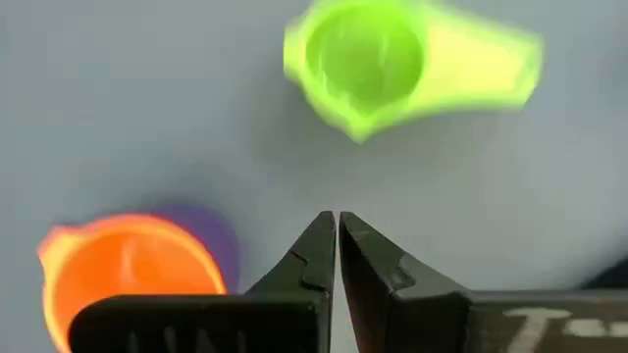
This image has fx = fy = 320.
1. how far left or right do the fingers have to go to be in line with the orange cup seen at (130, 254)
Left by 4.2 in
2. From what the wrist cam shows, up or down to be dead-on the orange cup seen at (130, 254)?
Down
